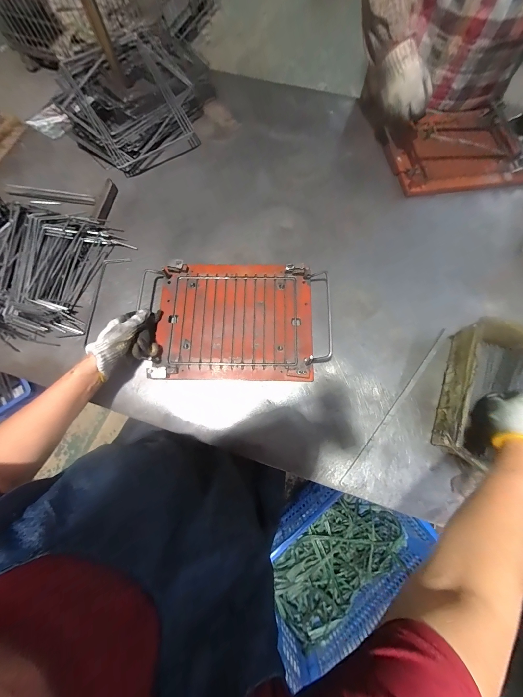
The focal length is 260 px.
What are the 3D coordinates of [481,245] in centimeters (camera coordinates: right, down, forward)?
(48.2, -22.6, 56.5)

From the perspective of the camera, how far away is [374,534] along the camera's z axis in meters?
0.97

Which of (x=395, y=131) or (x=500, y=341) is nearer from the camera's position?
(x=500, y=341)

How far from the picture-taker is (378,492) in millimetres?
437

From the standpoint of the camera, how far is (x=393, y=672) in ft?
0.57

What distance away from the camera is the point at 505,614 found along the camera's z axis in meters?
0.22

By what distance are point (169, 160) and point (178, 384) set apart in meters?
0.57

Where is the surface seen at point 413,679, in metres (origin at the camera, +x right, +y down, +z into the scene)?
(0.100, 0.218, 0.170)

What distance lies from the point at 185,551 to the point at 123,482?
9.6 cm

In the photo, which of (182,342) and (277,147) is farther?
(277,147)

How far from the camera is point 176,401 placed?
49.1cm

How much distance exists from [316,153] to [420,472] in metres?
0.73

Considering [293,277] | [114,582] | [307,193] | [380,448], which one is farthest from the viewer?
[307,193]

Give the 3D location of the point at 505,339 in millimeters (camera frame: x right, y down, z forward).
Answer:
(422, -16, 446)

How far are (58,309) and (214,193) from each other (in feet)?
1.41

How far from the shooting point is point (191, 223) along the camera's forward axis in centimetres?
60.6

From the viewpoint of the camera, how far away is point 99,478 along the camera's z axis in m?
0.26

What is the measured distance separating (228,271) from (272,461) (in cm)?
38.1

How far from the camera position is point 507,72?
59.9cm

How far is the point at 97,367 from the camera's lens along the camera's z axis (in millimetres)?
416

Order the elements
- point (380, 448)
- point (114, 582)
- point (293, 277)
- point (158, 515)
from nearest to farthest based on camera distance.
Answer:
1. point (114, 582)
2. point (158, 515)
3. point (380, 448)
4. point (293, 277)

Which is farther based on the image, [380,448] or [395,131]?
[395,131]

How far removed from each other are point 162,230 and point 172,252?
0.07 meters
